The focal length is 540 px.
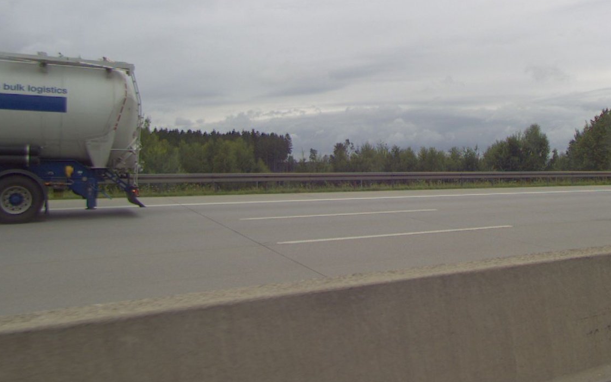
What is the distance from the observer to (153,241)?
10172mm

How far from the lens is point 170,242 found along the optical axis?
9836 mm

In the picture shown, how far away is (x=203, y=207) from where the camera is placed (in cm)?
1508

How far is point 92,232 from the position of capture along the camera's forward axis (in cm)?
1112

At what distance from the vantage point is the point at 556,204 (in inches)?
649

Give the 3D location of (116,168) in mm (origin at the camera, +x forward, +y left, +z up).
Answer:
(14069, 4683, 553)

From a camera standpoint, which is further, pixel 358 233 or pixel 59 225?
pixel 59 225

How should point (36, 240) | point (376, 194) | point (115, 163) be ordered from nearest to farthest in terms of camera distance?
point (36, 240), point (115, 163), point (376, 194)

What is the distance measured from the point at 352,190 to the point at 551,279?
1796 cm

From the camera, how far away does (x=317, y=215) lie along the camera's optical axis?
1366 centimetres

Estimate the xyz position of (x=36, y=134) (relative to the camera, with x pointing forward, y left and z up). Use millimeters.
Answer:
(13012, 6107, 1268)

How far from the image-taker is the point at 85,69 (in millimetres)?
13411

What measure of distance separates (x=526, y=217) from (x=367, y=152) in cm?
6512

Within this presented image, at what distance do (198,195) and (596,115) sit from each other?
3805cm

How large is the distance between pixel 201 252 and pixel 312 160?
68.4 m

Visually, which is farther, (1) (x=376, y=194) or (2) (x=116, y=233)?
(1) (x=376, y=194)

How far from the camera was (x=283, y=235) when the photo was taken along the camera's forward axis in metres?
10.8

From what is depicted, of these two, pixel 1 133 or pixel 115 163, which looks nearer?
pixel 1 133

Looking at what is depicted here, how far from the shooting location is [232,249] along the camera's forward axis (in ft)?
30.6

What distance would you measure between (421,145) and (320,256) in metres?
71.0

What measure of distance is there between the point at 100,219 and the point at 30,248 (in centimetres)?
344

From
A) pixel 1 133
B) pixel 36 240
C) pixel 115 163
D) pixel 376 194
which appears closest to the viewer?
pixel 36 240

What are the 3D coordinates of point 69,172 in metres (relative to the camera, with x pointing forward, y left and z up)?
(13.62, 5.60, 0.46)
